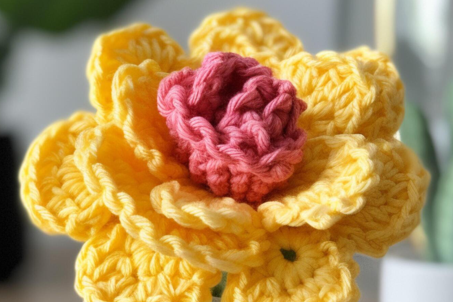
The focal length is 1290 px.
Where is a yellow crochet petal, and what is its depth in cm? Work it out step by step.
Location: (140, 213)
Edge pixels: (77, 146), (236, 270)
Size in pixels = sqrt((236 - 77)^2 + (270 - 146)^2) = 202 px
Actual size: about 5.9 cm
Depth = focal length * actual size / size in pixels = 1290 * 5.9 / 202 = 37.7 cm
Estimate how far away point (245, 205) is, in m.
0.380
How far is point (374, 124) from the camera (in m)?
0.401
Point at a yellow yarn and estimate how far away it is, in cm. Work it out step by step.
Location: (203, 228)
Edge pixels: (23, 198), (426, 174)
Size in pixels = sqrt((426 - 23)^2 + (198 - 174)^2) = 404 px
Actual size: about 12.1 cm
Depth = focal length * actual size / size in pixels = 1290 * 12.1 / 404 = 38.6 cm
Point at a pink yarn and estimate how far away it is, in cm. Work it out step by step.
Location: (234, 125)
Edge pixels: (185, 68), (283, 182)
Size in pixels = sqrt((283 - 185)^2 + (182 - 68)^2) = 150 px
Actual size: about 4.4 cm
Depth = focal length * actual size / size in pixels = 1290 * 4.4 / 150 = 37.8 cm
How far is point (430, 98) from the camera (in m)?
0.724
